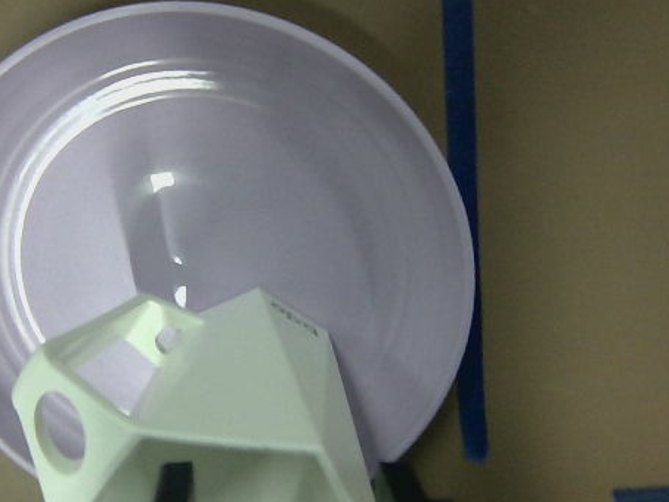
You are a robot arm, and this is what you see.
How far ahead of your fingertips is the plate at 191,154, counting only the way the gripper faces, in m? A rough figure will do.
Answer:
0.10 metres from the fingertips.
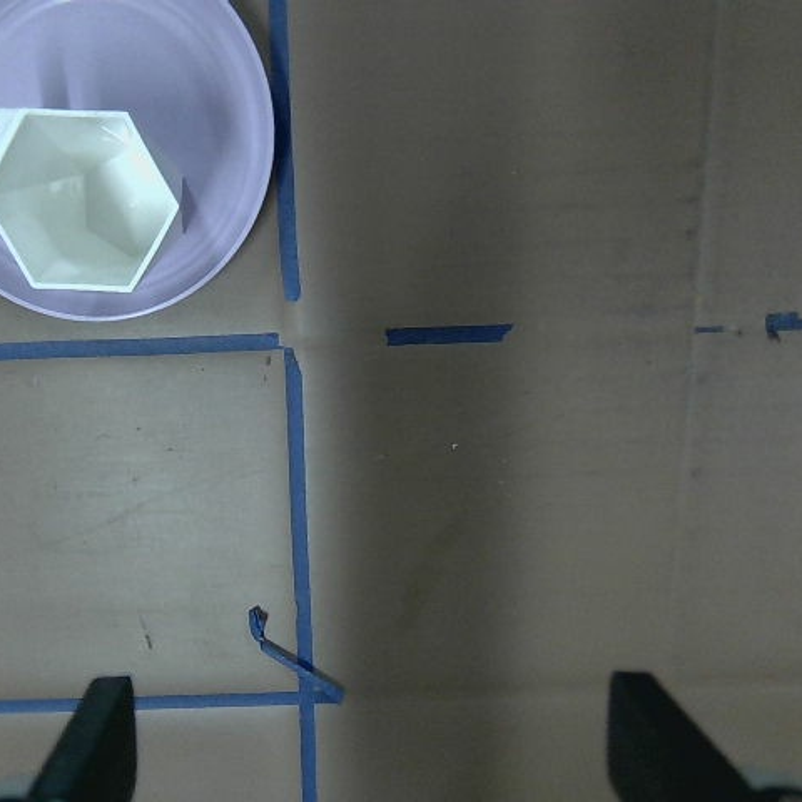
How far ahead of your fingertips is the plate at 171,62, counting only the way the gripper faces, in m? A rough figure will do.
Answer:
0.28 metres from the fingertips.
